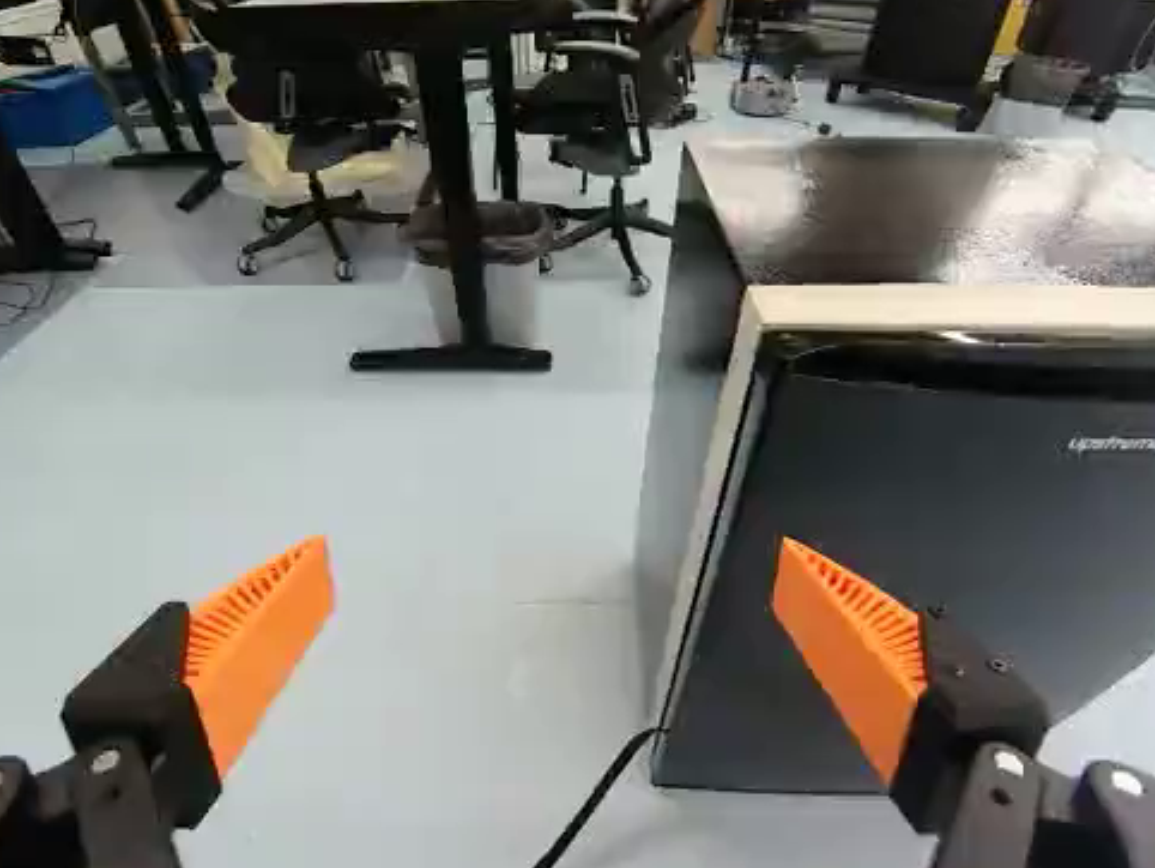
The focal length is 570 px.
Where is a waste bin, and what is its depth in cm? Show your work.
Pixel: (1038, 87)
Opposite edges: (1002, 84), (1064, 110)
Apparent span = √((1064 - 1002)² + (110 - 84)²) = 67 px
Real span ≈ 38.8 cm
Distance from the camera = focal length × real span / apparent span = 570 × 38.8 / 67 = 330.1 cm
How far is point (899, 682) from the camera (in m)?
0.120
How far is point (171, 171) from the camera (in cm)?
296.6
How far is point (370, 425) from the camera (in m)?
1.461
